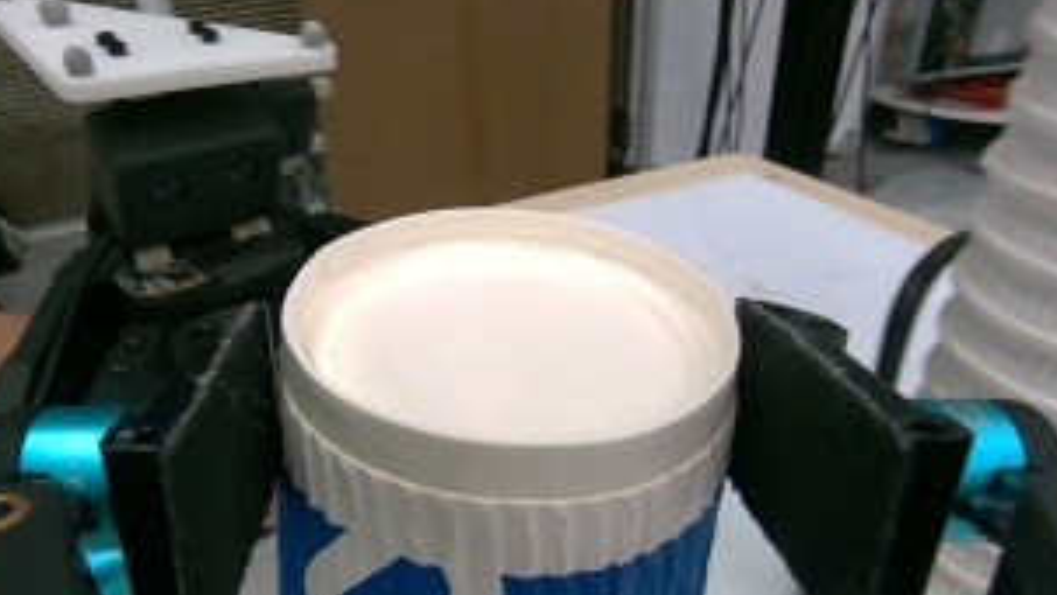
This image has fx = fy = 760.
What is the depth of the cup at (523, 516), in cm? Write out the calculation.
Physical span ≈ 5.4 cm
Edge pixels: (282, 511), (712, 520)
Span in pixels = sqrt((712 - 282)^2 + (520 - 511)^2) = 430 px
Distance from the camera = focal length * physical span / span in pixels = 760 * 5.4 / 430 = 9.5 cm
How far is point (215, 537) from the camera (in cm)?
8.1
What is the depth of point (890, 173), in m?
2.284
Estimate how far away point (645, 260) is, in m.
0.109
